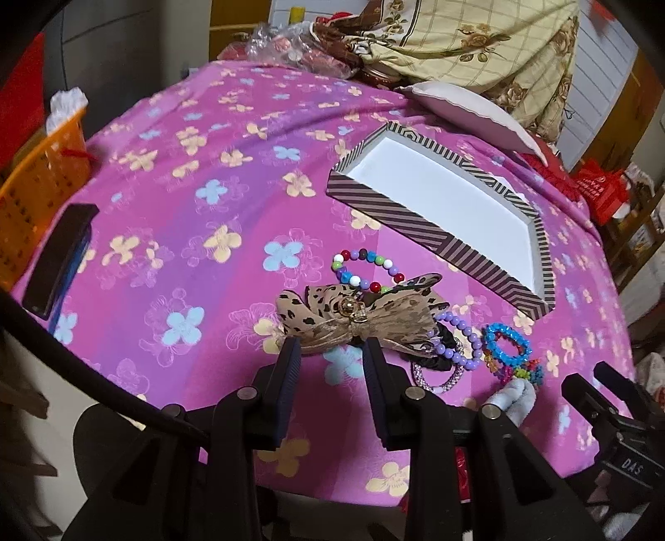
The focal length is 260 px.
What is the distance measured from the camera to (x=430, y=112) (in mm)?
540

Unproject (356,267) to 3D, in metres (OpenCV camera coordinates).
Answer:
(0.023, -0.011, 0.251)

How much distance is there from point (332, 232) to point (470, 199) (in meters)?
0.261

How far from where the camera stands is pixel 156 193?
0.247 meters

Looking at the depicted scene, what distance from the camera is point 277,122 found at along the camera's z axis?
348 mm

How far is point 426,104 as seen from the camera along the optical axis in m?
0.497

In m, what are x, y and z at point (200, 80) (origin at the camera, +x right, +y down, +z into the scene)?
(-0.346, -0.520, 0.449)

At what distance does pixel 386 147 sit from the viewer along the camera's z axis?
388mm

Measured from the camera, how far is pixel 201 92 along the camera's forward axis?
16.61 inches

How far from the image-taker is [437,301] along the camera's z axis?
0.606 feet

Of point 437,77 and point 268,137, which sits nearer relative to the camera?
point 268,137

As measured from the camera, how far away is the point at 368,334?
0.175m

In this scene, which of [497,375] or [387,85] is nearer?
[497,375]

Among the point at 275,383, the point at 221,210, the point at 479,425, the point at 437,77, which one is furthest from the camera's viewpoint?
the point at 437,77

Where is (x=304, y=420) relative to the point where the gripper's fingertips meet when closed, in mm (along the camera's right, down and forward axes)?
(-21, 71, 40)

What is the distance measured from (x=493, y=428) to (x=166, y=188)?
0.358m

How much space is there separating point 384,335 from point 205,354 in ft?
0.454

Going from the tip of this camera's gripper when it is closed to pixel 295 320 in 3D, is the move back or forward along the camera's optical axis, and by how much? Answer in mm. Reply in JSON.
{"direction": "forward", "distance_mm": 47}

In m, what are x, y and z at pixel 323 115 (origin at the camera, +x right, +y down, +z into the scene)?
(-0.017, -0.290, 0.385)

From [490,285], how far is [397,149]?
0.275 m

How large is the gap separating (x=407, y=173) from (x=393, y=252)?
16.7 centimetres

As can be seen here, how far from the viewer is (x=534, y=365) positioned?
221mm

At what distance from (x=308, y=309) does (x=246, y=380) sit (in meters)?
0.075

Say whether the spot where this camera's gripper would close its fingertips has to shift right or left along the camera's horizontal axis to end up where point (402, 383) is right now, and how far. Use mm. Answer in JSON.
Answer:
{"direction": "right", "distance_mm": 25}

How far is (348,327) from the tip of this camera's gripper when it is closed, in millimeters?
46

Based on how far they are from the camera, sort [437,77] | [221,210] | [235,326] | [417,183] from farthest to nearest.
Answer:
[437,77] > [417,183] > [221,210] > [235,326]

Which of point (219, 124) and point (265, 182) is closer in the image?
point (265, 182)
